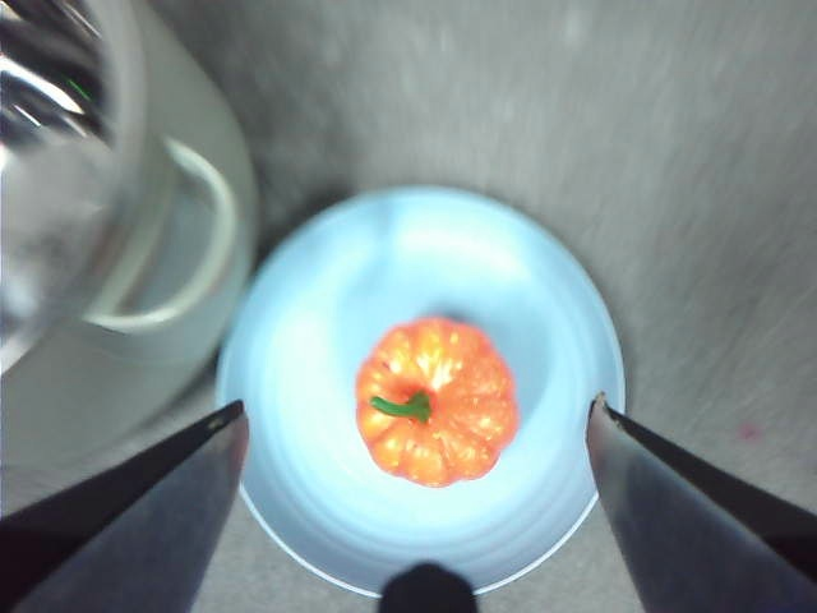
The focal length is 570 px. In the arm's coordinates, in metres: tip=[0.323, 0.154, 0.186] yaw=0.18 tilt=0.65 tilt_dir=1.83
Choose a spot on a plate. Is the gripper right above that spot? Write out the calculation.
Plate: at (387, 258)
Where the gripper would land: (431, 438)
Gap right in the picture ~ -0.027 m
Gap up in the picture ~ 0.101 m
Picture right, in the arm's axes = (cos(yaw), sin(yaw)) = (cos(0.18), sin(0.18)) = (0.984, 0.179)
Picture up, in the arm's axes = (-sin(yaw), cos(yaw)) = (-0.179, 0.984)
Move = gap right * picture right + gap up * picture up = -0.027 * (0.984, 0.179) + 0.101 * (-0.179, 0.984) = (-0.045, 0.095) m
New position = tip + move = (0.323, 0.154) + (-0.045, 0.095) = (0.278, 0.249) m
Length of the move = sqrt((-0.045)**2 + 0.095**2) = 0.105 m
Lined up (within 0.02 m)? 0.105 >= 0.02, so no
